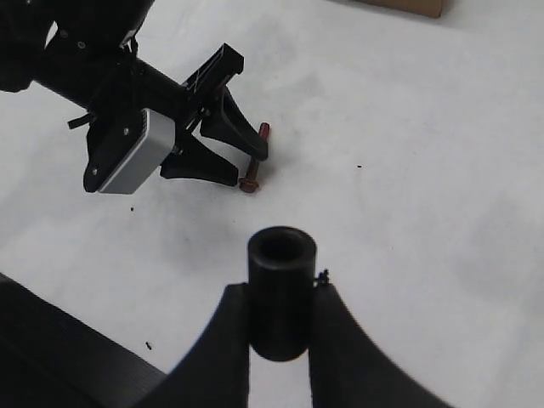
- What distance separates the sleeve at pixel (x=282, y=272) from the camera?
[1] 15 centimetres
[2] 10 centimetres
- 2
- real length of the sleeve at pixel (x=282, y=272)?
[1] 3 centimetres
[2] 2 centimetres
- 1
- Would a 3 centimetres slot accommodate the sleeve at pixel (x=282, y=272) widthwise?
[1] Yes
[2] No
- 1
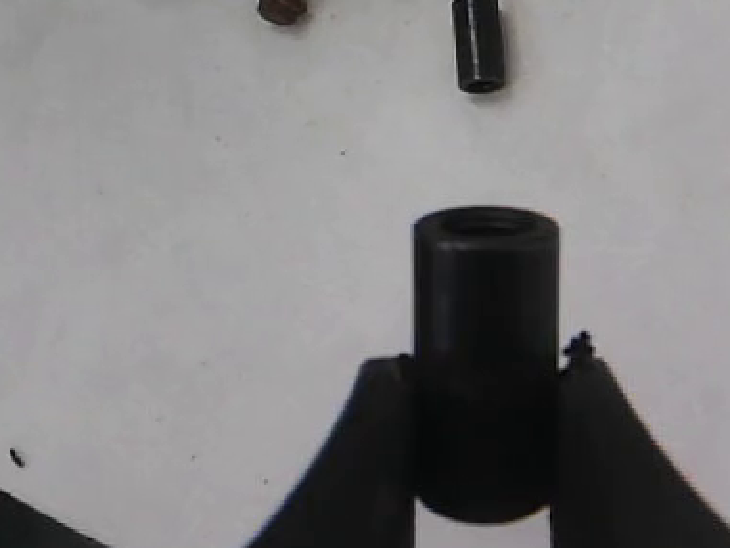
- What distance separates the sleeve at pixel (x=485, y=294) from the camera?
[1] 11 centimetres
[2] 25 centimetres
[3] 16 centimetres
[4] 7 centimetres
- 1
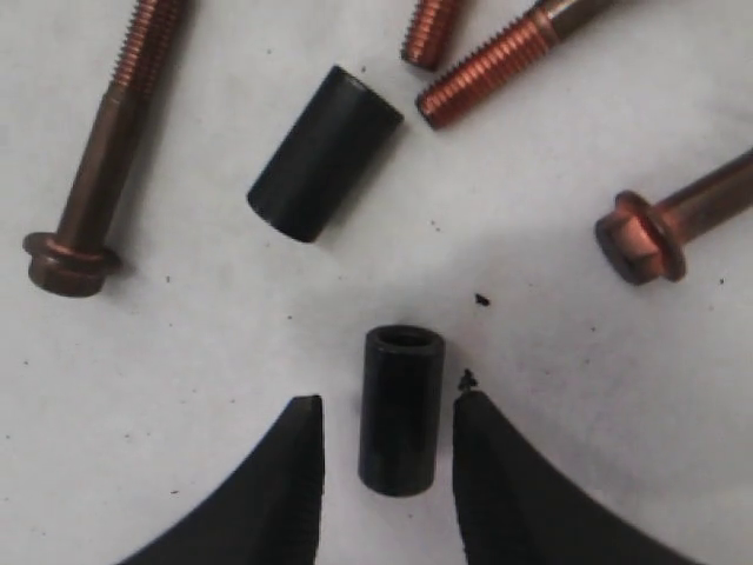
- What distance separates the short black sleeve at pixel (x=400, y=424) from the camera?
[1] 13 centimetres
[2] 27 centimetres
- 1
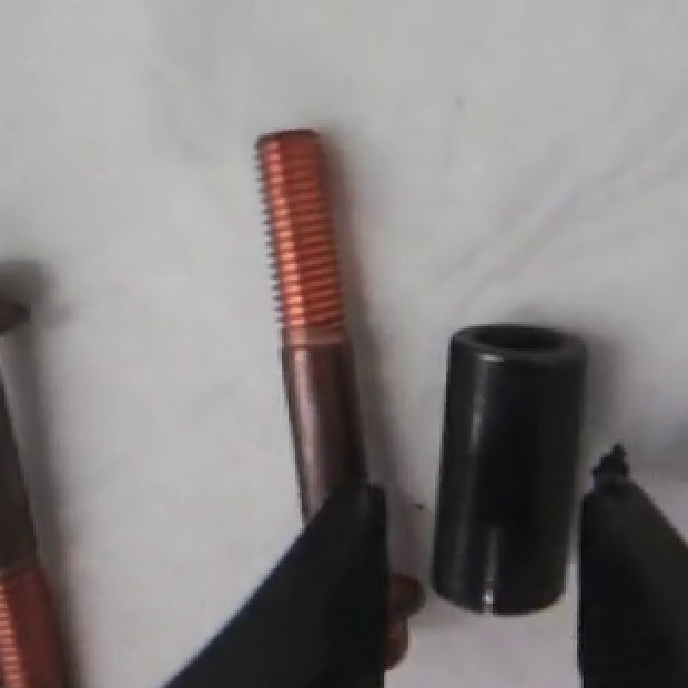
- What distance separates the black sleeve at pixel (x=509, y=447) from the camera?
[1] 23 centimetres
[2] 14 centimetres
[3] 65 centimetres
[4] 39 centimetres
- 2
